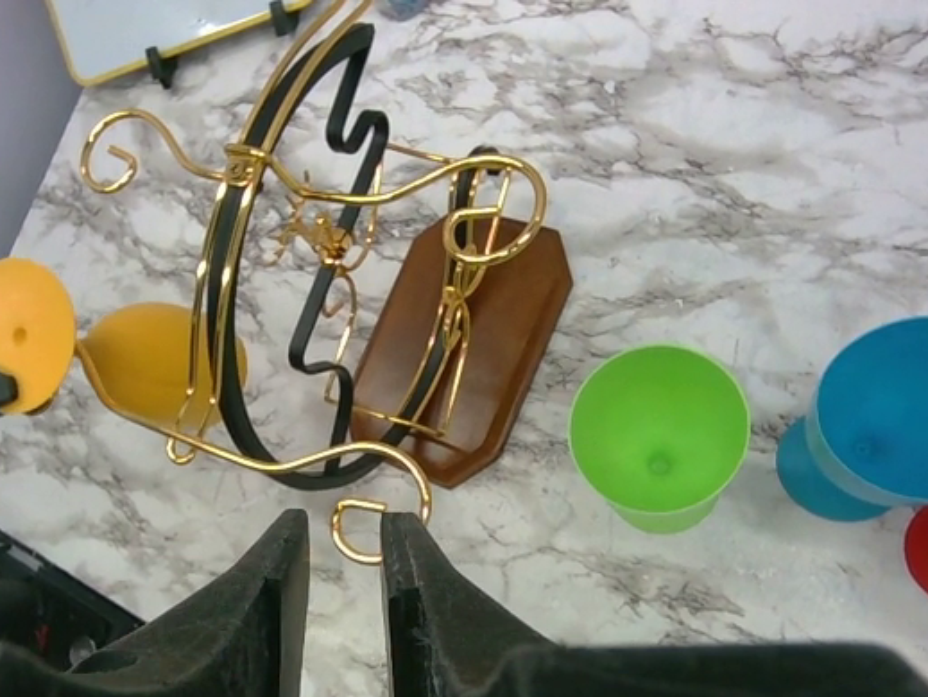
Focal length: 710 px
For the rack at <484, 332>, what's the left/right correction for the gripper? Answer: Right 0.093 metres
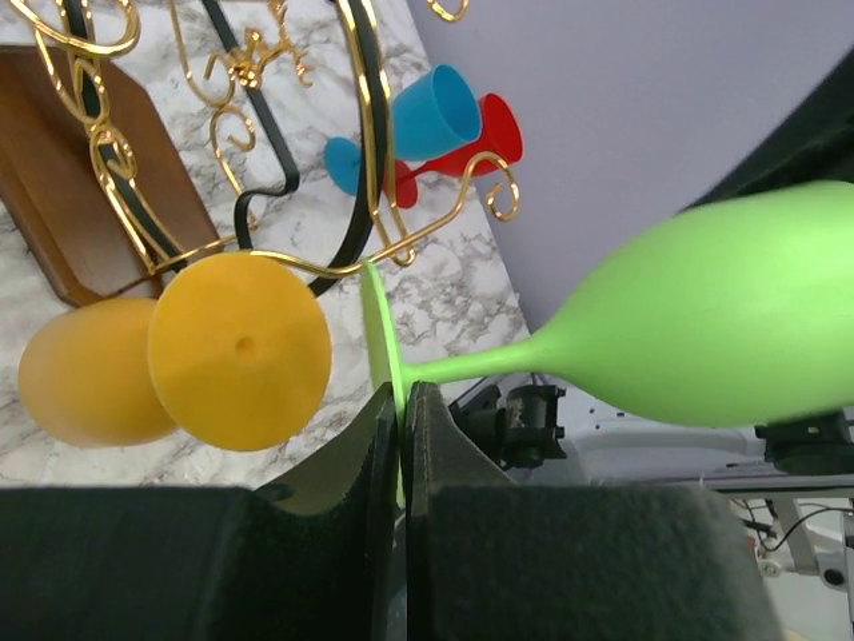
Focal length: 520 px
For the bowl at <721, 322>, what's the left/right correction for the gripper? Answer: Right 0.090 metres
